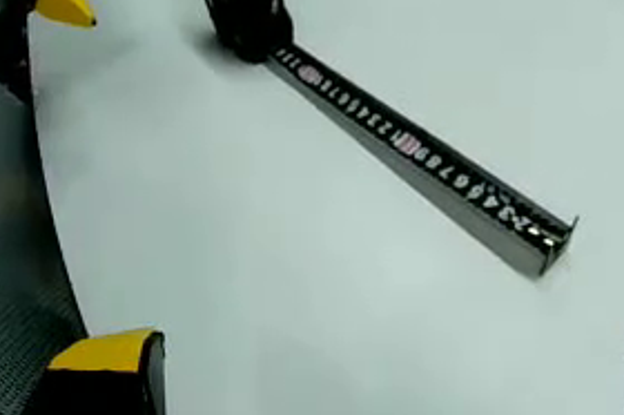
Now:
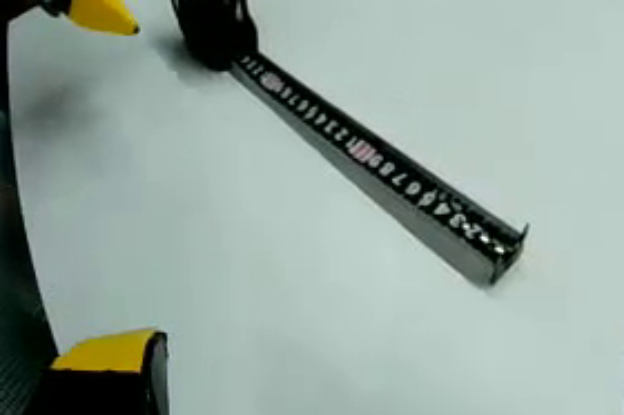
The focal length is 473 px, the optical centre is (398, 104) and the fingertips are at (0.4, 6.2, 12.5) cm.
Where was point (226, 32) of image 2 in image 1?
[261, 24]
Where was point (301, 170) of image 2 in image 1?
[340, 163]
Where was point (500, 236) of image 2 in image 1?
[549, 228]
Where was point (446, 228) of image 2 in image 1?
[496, 220]
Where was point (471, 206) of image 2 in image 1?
[519, 199]
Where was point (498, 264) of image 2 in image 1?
[548, 255]
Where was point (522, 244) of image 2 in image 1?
[570, 236]
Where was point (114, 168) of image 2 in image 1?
[142, 160]
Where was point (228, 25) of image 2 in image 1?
[263, 18]
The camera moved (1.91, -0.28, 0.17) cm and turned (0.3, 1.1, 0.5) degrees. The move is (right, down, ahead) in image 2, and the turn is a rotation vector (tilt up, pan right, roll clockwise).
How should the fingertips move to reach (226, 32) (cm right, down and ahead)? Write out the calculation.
In image 1: (261, 24)
Lens distortion: too large to triangulate
Depth: about 32.7 cm
Right of the camera: about -12.6 cm
Down from the camera: about -5.2 cm
From the fingertips = (right, down, depth) - fingertips = (-12.6, -5.2, 32.7) - (0.4, 6.2, 12.5) = (-13.0, -11.4, 20.2) cm
Between the fingers? no
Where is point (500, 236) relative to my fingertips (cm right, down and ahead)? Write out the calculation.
In image 1: (549, 228)
Lens distortion: too large to triangulate
Depth: about 20.7 cm
Right of the camera: about 4.7 cm
Down from the camera: about 6.1 cm
From the fingertips = (right, down, depth) - fingertips = (4.7, 6.1, 20.7) - (0.4, 6.2, 12.5) = (4.3, -0.1, 8.2) cm
Between the fingers? no
